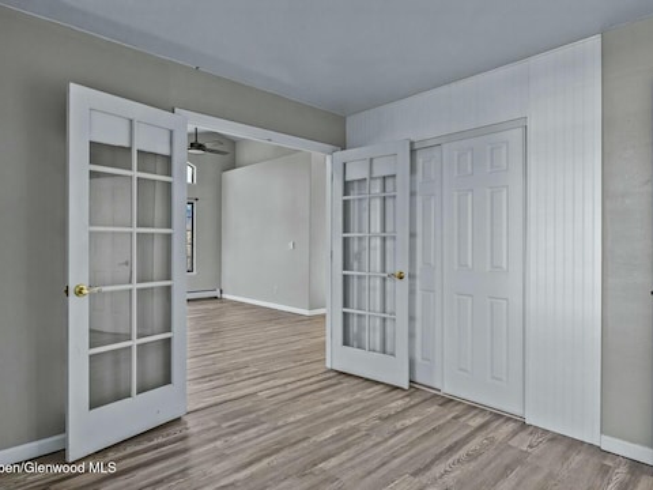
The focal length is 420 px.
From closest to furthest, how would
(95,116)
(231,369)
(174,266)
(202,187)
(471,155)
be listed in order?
(95,116)
(174,266)
(471,155)
(231,369)
(202,187)

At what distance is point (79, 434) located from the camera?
91.5 inches

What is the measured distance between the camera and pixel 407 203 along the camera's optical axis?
144 inches

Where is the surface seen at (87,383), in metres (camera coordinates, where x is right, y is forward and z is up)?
(-1.41, 2.38, -0.81)

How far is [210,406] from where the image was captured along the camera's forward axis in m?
3.19

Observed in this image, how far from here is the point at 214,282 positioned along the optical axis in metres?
9.26

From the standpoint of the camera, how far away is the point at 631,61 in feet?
8.62

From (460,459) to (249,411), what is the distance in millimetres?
1484

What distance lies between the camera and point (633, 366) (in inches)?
103

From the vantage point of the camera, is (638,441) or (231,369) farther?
(231,369)

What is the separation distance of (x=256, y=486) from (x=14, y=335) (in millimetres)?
1611

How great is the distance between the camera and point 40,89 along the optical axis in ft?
7.84

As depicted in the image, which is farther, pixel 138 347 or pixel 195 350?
pixel 195 350

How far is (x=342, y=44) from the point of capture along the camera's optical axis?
2820mm

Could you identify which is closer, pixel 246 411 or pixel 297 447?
pixel 297 447

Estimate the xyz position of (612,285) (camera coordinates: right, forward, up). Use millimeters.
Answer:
(1742, 2690, -246)

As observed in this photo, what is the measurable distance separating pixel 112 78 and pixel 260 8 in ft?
3.69

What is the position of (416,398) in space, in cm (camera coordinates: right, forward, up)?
(73, 349, -125)

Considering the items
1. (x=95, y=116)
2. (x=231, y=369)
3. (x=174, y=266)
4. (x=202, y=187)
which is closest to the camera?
(x=95, y=116)

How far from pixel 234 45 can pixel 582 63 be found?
89.3 inches

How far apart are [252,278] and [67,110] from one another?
251 inches

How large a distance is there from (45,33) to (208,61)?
1.03 meters

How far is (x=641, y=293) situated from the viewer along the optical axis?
2.59 meters
